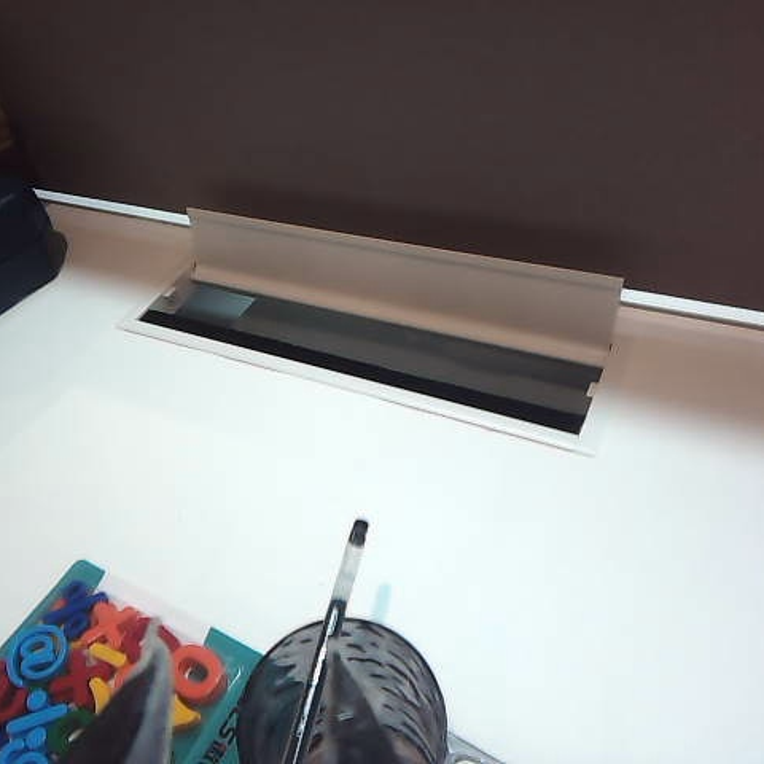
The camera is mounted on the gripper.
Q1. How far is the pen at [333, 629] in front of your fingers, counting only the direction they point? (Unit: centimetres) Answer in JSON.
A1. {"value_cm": 12.6}

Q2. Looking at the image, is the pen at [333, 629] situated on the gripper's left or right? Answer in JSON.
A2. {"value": "right"}

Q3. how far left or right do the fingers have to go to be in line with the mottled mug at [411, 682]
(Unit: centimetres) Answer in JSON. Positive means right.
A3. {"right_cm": 4.4}

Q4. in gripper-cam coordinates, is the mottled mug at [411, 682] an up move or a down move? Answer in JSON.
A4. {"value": "down"}

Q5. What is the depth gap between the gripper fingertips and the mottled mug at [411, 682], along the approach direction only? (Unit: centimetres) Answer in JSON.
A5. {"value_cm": 10.9}

